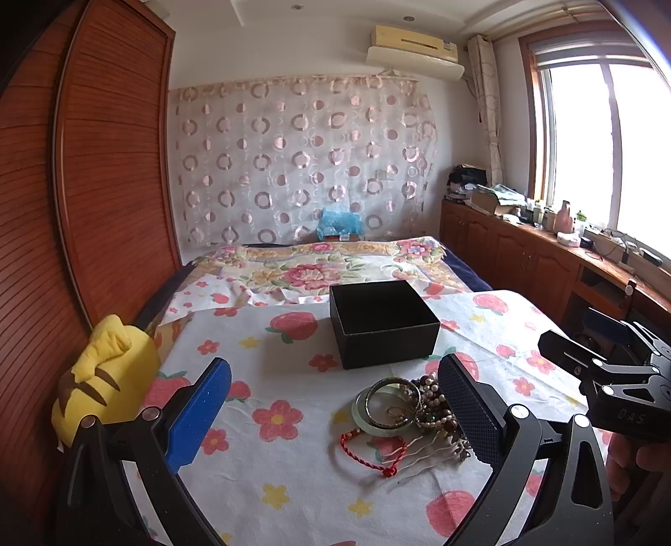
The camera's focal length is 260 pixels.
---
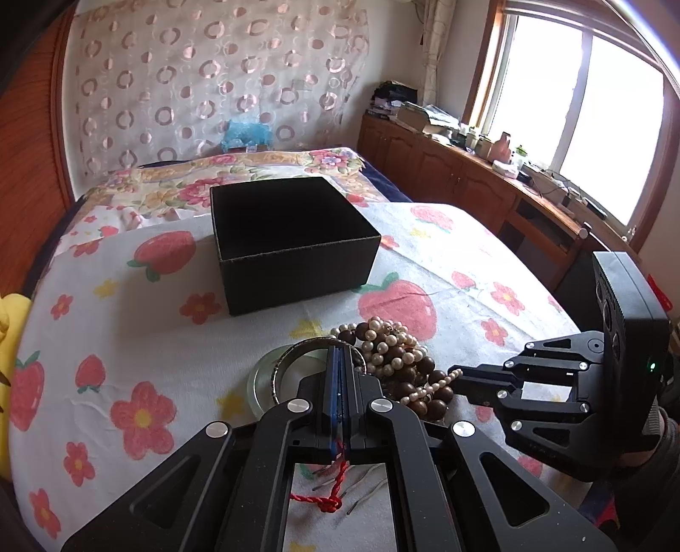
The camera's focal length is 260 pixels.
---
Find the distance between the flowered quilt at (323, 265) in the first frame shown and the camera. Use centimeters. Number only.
132.8
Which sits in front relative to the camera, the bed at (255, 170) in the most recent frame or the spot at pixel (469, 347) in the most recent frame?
spot at pixel (469, 347) in the most recent frame
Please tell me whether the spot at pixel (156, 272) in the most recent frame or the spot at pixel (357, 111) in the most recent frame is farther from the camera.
spot at pixel (357, 111) in the most recent frame
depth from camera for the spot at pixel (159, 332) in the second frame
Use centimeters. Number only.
16.9
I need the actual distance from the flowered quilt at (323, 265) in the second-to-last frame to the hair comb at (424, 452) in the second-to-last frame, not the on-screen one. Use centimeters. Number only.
116.4
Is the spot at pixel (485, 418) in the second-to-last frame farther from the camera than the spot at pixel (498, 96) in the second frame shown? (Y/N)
N
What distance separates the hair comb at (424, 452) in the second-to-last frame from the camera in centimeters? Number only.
20.5
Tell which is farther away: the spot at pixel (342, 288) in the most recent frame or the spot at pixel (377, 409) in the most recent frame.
spot at pixel (342, 288) in the most recent frame
